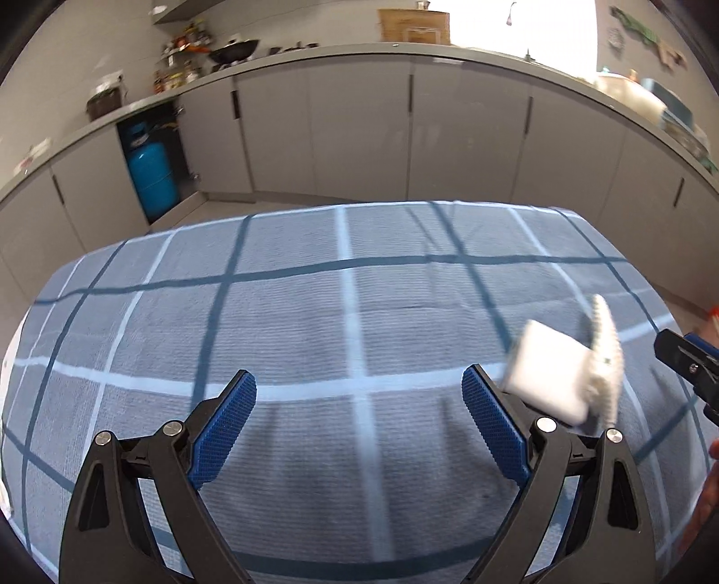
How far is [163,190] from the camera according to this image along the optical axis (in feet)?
4.148

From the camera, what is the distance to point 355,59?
744mm

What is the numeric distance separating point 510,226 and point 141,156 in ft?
5.619

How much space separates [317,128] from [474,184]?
68.1cm

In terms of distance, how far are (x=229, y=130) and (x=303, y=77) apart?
0.497 metres

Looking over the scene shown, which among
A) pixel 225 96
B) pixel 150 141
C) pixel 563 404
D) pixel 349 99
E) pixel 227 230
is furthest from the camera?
pixel 150 141

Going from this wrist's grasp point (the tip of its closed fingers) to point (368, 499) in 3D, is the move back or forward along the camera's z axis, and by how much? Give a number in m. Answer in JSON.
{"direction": "back", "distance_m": 0.023}

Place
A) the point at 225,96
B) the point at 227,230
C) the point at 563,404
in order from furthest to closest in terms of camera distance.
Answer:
the point at 225,96
the point at 227,230
the point at 563,404

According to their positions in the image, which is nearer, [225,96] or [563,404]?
[563,404]

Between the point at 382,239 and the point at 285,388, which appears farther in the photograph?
the point at 382,239

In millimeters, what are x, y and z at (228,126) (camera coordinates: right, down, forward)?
(-634, -842, 1089)

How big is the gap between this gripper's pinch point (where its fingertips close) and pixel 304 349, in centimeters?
5.3

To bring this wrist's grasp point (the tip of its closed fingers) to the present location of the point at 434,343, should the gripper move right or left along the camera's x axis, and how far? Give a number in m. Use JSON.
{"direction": "right", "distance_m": 0.050}

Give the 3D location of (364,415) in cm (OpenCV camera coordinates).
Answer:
(0.5, 6.5, 14.0)

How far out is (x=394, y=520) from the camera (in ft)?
0.324

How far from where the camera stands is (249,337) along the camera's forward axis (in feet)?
0.590

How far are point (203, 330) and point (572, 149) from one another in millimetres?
1170

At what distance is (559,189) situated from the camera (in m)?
0.804

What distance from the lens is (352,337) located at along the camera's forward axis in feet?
0.574

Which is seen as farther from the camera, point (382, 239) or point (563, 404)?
point (382, 239)

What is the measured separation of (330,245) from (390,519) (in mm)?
214

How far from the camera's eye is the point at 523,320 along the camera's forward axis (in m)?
0.182

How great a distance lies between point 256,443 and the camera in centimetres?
12.9

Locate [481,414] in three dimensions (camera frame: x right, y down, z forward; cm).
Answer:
(4.9, 4.7, 9.5)

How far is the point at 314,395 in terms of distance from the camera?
0.149 metres

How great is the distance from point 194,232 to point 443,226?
0.915ft

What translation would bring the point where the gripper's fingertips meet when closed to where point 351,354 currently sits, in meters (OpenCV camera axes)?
(-0.003, 0.001, 0.037)
